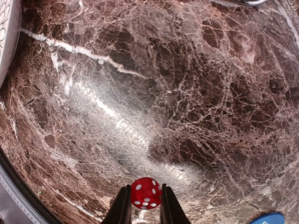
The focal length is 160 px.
Out of the spot at (111, 137) and the spot at (180, 57), closest to the camera is the spot at (180, 57).
As far as I can tell, the spot at (96, 165) is 14 cm from the camera.
The spot at (210, 124) and the red die at (146, 191) are 6 cm apart.
distance from the spot at (96, 165) to the spot at (18, 86) is roughly 13 cm
The camera sees the red die at (146, 191) at a depth of 9 cm.
In this image, the depth of the spot at (274, 134) is roughly 9 cm.
